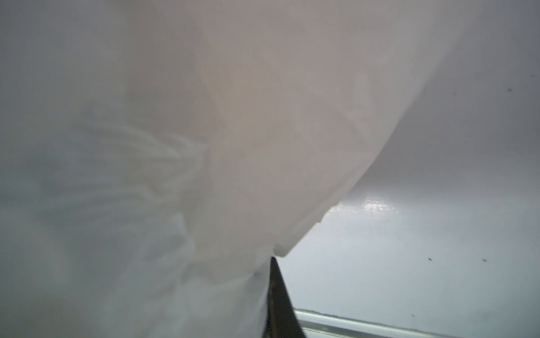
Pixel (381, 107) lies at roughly 123 millimetres from the camera.
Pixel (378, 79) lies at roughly 120 millimetres from the camera.
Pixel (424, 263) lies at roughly 134 millimetres from the camera.
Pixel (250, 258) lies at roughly 145 millimetres from the camera.
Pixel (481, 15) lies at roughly 100 millimetres from the camera.
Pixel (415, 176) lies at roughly 126 millimetres from the camera.
